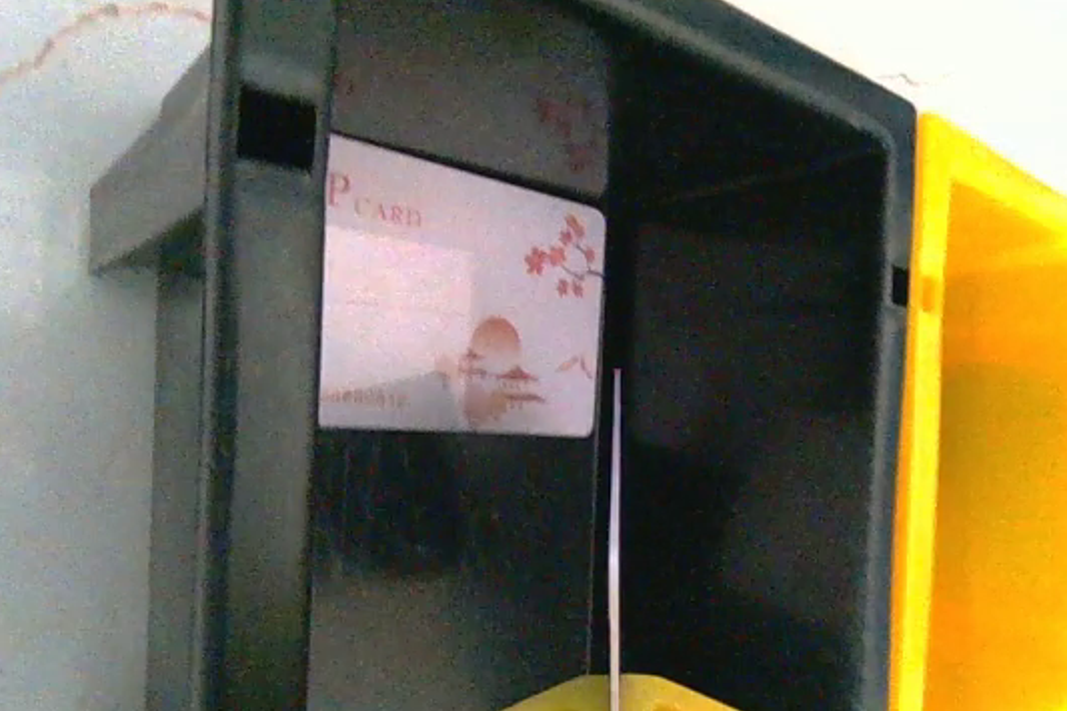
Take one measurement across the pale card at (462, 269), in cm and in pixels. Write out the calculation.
True size ≈ 5.3 cm
Endpoints: (456, 430), (467, 172)
Apparent size = √((467 - 456)² + (430 - 172)²) = 258 px
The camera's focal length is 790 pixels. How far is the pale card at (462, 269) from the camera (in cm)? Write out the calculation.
Distance from the camera = focal length · true size / apparent size = 790 · 5.3 / 258 = 16.2 cm
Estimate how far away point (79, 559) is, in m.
0.13
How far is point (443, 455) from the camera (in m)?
0.17
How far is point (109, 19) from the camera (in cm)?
12.4
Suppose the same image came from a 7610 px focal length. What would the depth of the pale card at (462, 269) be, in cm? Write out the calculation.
Distance from the camera = focal length · true size / apparent size = 7610 · 5.3 / 258 = 156.3 cm
